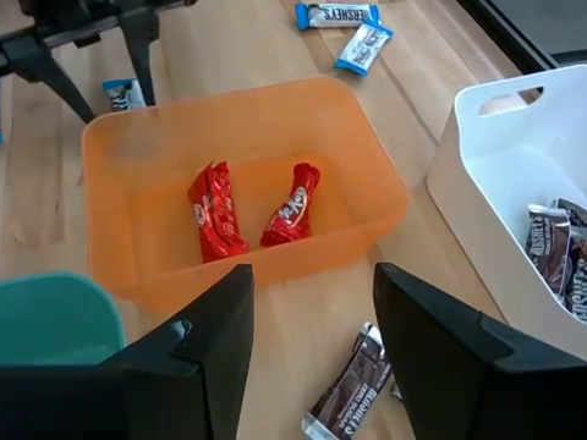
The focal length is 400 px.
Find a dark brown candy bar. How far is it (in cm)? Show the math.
Location: (333, 419)
Edges: (336, 379), (372, 402)
Span in the image = sqrt((372 - 336)^2 + (402 - 379)^2) = 43 px
True span ≈ 2.4 cm
Distance from the camera = focal length * true span / span in the image = 400 * 2.4 / 43 = 22.3 cm
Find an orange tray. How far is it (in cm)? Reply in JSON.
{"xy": [270, 127], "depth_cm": 30.7}
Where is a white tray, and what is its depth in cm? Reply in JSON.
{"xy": [583, 147], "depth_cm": 31.5}
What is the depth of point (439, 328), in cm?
7.3
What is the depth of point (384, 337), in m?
0.10
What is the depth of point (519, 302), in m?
0.25
